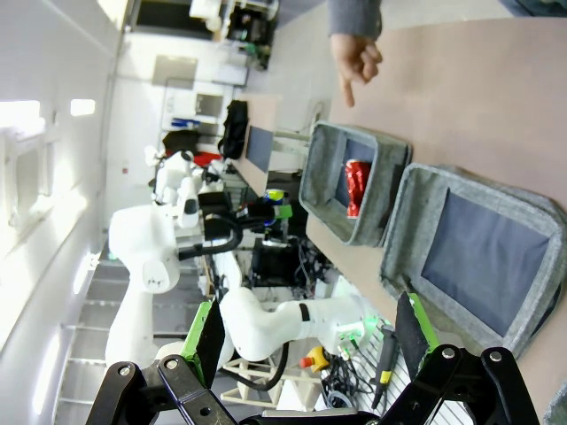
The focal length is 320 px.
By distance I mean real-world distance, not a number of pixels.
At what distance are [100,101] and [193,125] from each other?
1678mm

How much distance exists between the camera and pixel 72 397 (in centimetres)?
256.3

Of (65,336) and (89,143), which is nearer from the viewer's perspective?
(65,336)

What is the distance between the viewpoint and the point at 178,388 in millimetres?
90

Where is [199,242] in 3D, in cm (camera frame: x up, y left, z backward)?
(-3.9, 15.3, -59.2)

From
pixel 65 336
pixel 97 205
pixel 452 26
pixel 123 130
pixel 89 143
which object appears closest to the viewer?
pixel 452 26

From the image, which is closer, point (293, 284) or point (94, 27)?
point (293, 284)

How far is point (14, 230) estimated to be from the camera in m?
2.054

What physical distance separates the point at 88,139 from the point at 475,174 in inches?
189.93

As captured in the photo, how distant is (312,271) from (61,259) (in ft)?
9.303

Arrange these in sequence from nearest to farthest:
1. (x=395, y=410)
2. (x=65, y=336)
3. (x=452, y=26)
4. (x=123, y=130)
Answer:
(x=395, y=410), (x=452, y=26), (x=65, y=336), (x=123, y=130)

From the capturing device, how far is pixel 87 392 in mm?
2707

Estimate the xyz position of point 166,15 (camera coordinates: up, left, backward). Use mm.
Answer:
(3613, 2044, -4675)

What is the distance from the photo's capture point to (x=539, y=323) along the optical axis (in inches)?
12.22

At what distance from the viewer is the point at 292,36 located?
3548mm

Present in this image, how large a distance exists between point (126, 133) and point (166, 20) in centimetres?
212.7

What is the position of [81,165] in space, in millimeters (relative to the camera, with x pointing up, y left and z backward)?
(764, 2745, -3840)

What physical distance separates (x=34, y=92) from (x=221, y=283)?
2491 millimetres

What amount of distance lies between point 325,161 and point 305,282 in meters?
2.275

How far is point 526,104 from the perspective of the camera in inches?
13.48

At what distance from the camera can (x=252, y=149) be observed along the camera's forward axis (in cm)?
207.0

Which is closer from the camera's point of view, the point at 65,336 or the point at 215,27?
the point at 65,336

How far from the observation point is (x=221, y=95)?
210.17 inches
